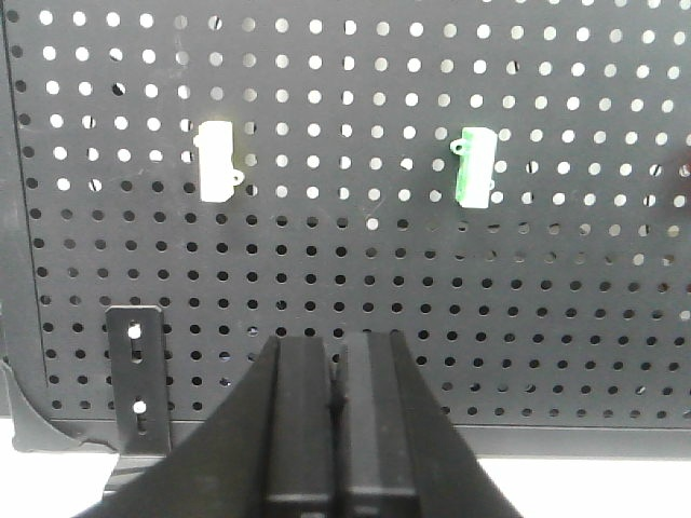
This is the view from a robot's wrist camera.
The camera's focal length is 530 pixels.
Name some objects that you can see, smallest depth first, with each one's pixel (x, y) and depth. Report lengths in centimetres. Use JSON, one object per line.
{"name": "black metal bracket", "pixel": [283, 444], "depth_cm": 7.8}
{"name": "green plastic clip", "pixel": [476, 147], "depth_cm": 25.1}
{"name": "white plastic clip", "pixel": [214, 139], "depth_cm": 25.6}
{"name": "black metal pegboard", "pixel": [502, 187], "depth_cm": 27.4}
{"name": "black metal bracket", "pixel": [135, 334], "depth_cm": 29.0}

